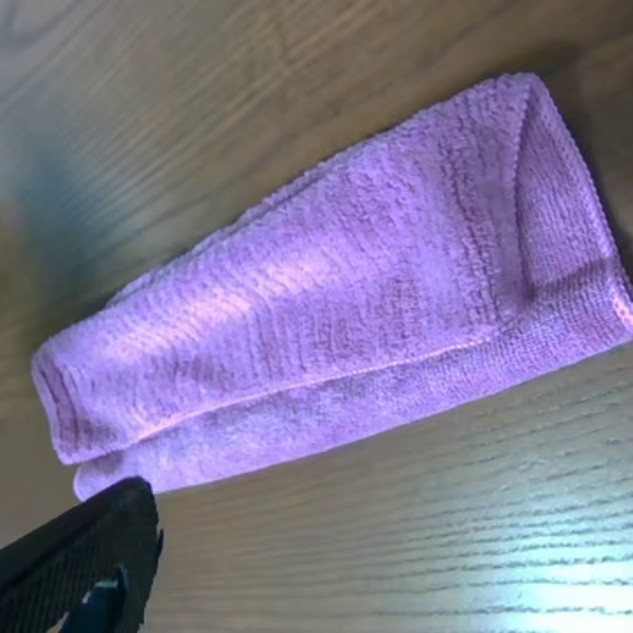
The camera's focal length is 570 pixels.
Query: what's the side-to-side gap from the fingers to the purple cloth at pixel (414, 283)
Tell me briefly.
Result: From here, 0.8 cm right.
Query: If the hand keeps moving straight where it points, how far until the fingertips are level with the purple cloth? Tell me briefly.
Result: About 11.5 cm.
